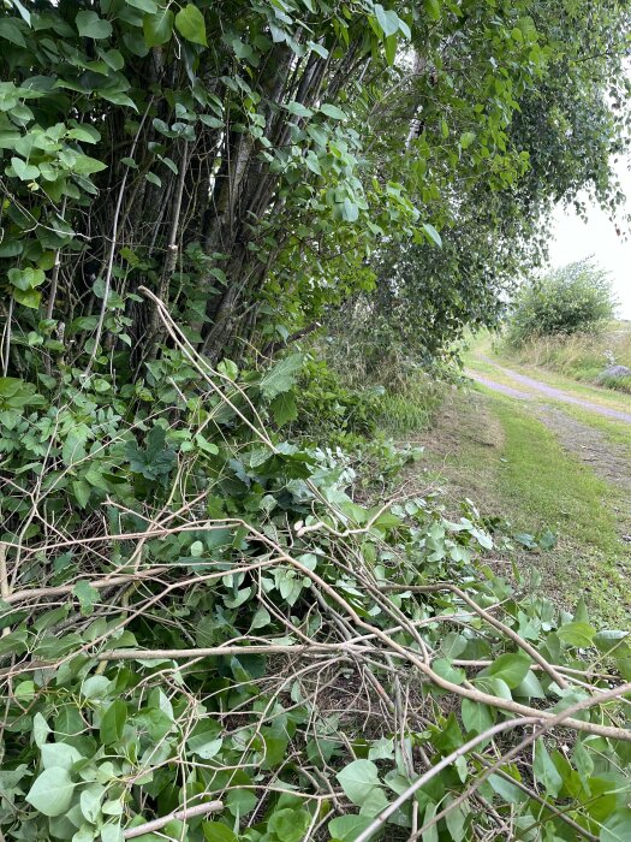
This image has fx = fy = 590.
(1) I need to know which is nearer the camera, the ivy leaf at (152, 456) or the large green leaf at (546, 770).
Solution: The large green leaf is closer to the camera.
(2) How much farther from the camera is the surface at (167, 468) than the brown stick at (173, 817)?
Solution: 0.55 m farther.
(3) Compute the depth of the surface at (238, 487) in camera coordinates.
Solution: It's 1.65 m away.
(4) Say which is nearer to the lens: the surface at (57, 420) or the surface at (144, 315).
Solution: Should be the surface at (57, 420).
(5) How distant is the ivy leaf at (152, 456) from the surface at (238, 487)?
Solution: Approximately 0.25 m.
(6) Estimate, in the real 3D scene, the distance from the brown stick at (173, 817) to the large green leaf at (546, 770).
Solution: Looks like 0.66 m.
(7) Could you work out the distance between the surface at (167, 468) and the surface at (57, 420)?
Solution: Straight line: 0.33 m.
